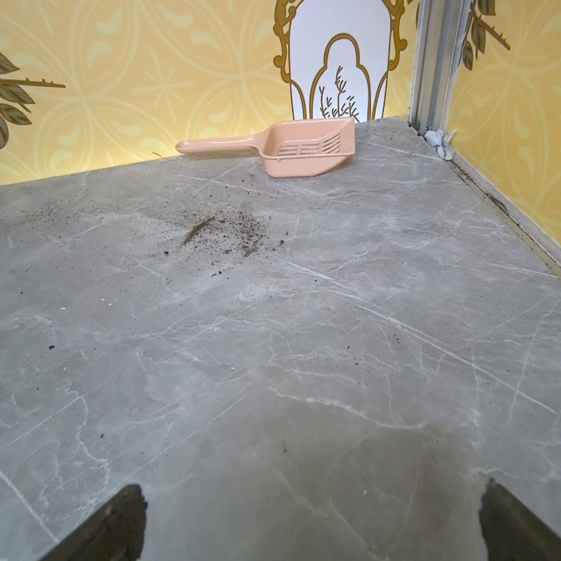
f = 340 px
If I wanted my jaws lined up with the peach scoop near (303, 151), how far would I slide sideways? left 0.2 inches
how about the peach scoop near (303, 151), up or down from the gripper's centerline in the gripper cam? up
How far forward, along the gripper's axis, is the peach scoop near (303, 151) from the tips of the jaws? 13.4 inches
